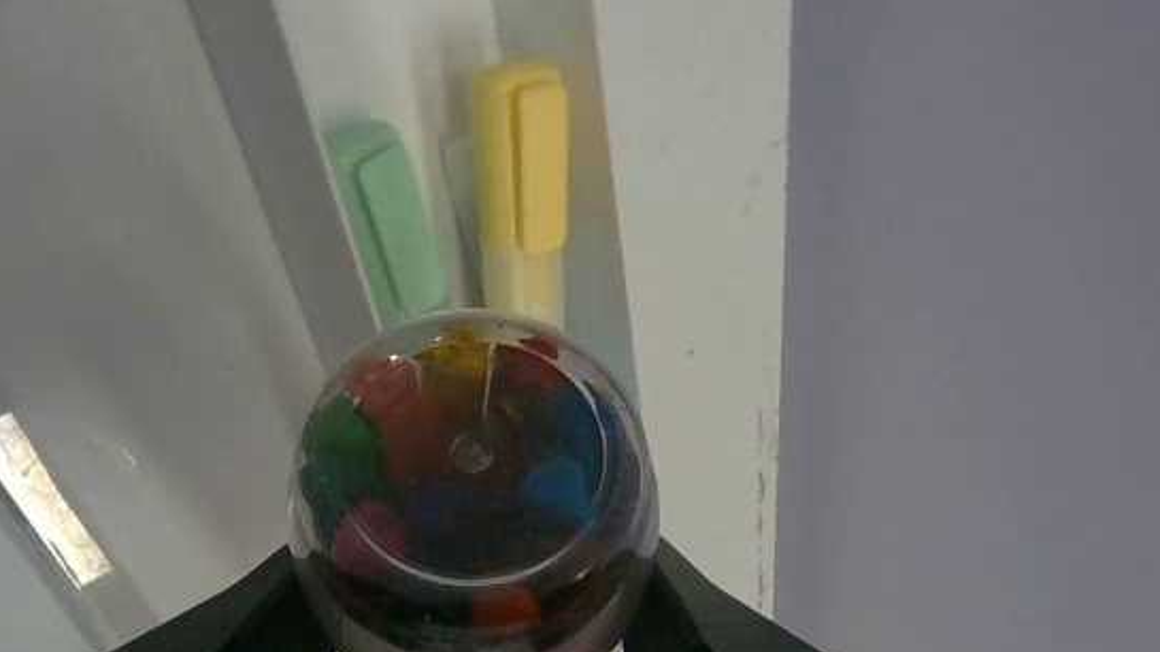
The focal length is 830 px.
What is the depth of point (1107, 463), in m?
0.35
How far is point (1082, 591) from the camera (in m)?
0.39
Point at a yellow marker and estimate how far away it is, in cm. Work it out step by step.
Position in the image: (522, 99)
Opposite edges: (479, 193), (567, 193)
Apparent size = 567 − 479 = 88 px
Real size ≈ 2.2 cm
Depth = focal length × real size ÷ apparent size = 830 × 2.2 ÷ 88 = 20.8 cm
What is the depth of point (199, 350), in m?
0.19
